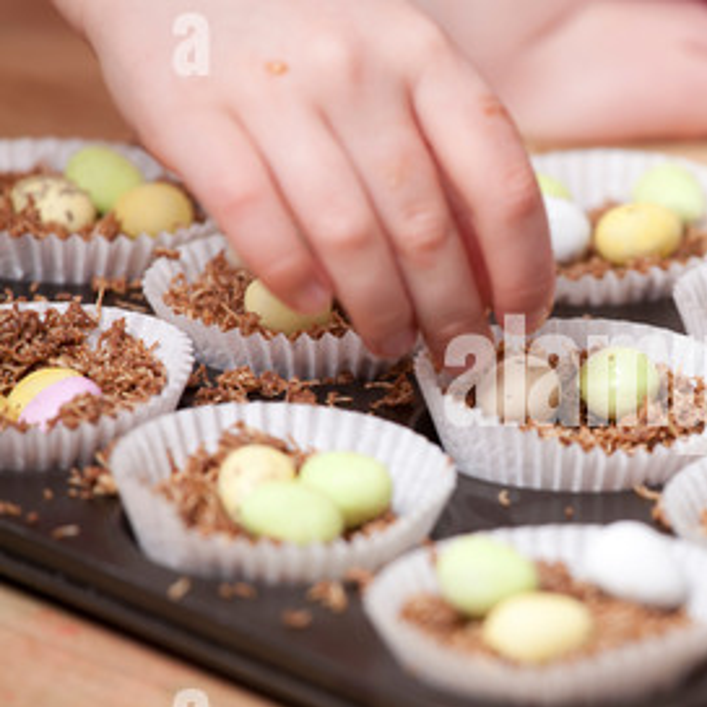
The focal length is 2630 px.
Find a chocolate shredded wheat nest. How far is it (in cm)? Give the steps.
Position in the image: (552, 580)
Edges: (401, 617), (687, 617)
Size in the image = 687 − 401 = 286 px
True size ≈ 5.1 cm
Distance from the camera = focal length × true size ÷ size in the image = 2630 × 5.1 ÷ 286 = 46.9 cm
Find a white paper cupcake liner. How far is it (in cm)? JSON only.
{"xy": [567, 674], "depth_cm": 44.8}
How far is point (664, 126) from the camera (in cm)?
80.8
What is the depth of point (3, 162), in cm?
72.1
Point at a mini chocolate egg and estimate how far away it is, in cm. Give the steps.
Position in the image: (536, 627)
Edges: (484, 632), (591, 622)
Size in the image = √((591 − 484)² + (632 − 622)²) = 107 px
True size ≈ 1.9 cm
Distance from the camera = focal length × true size ÷ size in the image = 2630 × 1.9 ÷ 107 = 46.7 cm
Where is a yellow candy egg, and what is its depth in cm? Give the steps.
Position in the image: (638, 232)
Edges: (593, 237), (682, 227)
Size in the image = √((682 − 593)² + (237 − 227)²) = 90 px
True size ≈ 2.3 cm
Distance from the camera = focal length × true size ÷ size in the image = 2630 × 2.3 ÷ 90 = 67.2 cm
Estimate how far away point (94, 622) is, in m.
0.501
